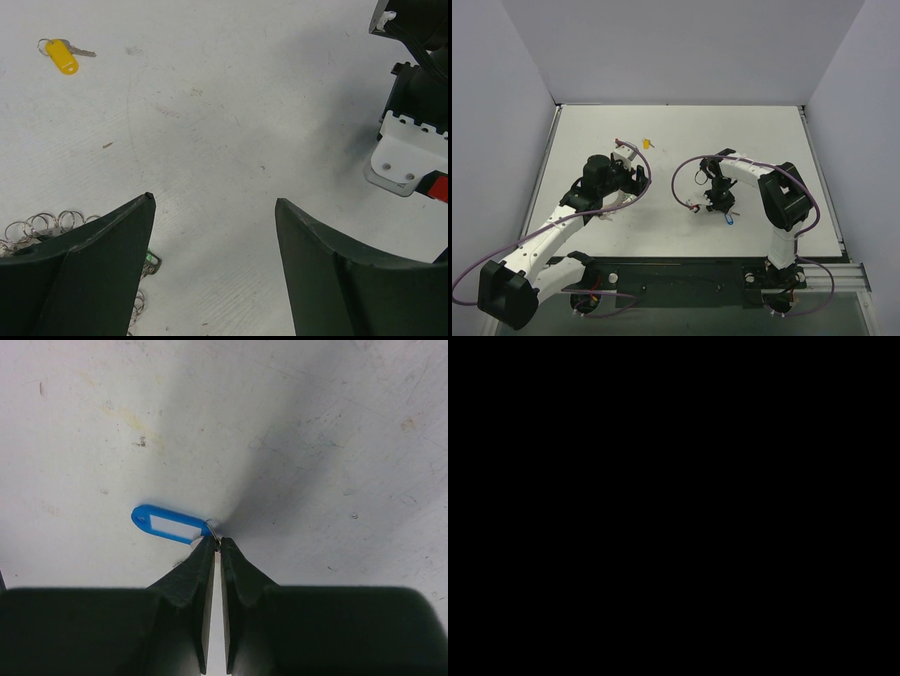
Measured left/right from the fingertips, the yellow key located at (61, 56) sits 193 mm left.
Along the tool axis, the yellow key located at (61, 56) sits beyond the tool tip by 232 mm.
